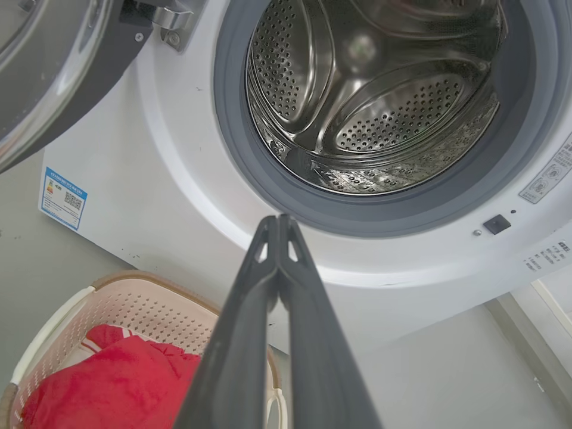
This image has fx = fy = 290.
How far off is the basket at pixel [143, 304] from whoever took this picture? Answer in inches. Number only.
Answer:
17.3
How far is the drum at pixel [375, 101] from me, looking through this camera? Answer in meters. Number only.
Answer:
0.660
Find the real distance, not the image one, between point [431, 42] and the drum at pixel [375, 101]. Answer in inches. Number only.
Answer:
6.1
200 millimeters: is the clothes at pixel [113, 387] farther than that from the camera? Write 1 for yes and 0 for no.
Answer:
1
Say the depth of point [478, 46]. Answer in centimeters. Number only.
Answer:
55.5
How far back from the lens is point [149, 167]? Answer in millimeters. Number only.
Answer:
373
